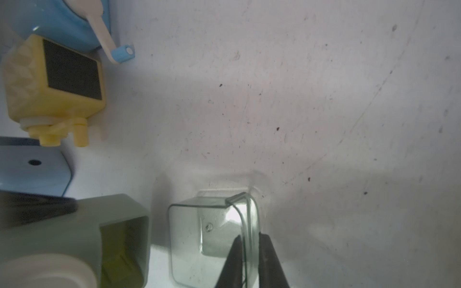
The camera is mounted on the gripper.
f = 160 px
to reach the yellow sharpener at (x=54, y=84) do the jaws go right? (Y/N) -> N
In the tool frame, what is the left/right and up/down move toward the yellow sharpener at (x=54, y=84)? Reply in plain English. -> It's 16.2cm to the left and 7.1cm up.
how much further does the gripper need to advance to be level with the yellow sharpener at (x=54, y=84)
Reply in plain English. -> About 8.3cm, forward only.
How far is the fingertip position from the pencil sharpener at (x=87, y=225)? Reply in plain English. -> My estimate: 9.6cm.
